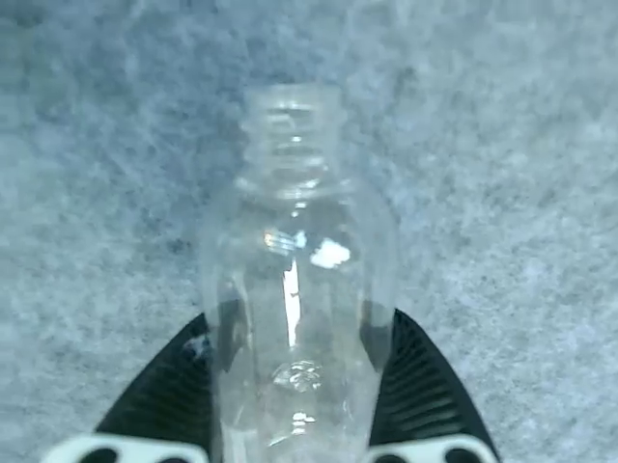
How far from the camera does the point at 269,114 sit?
0.318ft

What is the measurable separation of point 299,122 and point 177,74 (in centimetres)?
3.0

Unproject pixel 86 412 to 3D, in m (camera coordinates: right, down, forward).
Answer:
(-0.075, 0.058, 0.140)

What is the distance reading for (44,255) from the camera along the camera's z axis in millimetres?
117

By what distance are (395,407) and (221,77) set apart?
0.260ft

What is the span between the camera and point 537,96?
0.097 meters

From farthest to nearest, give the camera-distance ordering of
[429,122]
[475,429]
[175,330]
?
[175,330]
[429,122]
[475,429]

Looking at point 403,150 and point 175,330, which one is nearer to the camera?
point 403,150

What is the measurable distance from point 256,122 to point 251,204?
0.062 ft

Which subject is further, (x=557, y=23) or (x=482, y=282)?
(x=482, y=282)

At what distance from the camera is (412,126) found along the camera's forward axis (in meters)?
0.101

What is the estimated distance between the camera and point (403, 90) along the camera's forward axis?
0.320 ft

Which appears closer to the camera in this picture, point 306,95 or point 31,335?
point 306,95

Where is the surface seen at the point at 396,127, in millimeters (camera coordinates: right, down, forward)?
(18, -24, 101)

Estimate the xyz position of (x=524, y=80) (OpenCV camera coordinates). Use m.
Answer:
(0.045, -0.033, 0.096)

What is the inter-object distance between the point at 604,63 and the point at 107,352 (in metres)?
0.149

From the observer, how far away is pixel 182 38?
0.095 m

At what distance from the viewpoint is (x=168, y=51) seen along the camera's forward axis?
96 millimetres

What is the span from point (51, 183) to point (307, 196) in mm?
64

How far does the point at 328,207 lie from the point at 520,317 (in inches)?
2.54

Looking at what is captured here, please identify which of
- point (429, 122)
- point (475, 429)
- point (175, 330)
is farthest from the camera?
point (175, 330)

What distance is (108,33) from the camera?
0.310 ft

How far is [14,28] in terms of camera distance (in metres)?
0.094
